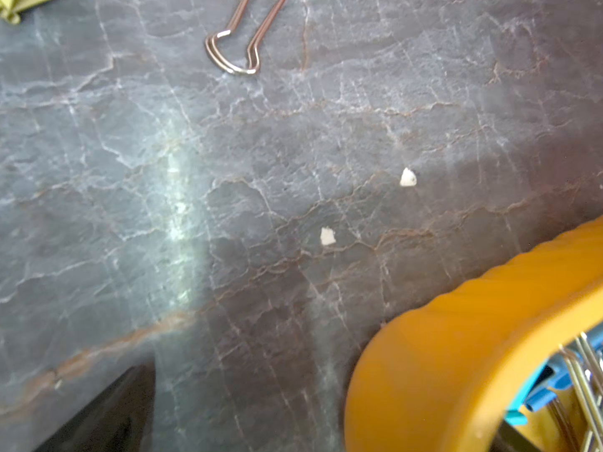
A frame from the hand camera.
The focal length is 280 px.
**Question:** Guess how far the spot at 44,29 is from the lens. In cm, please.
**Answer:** 9.6cm

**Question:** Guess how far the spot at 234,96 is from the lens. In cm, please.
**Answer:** 11.5cm

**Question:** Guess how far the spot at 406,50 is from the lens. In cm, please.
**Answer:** 14.2cm

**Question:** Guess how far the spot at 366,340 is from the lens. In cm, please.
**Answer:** 12.3cm

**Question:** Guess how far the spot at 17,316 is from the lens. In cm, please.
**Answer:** 8.7cm

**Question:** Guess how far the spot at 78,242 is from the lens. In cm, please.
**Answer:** 9.4cm

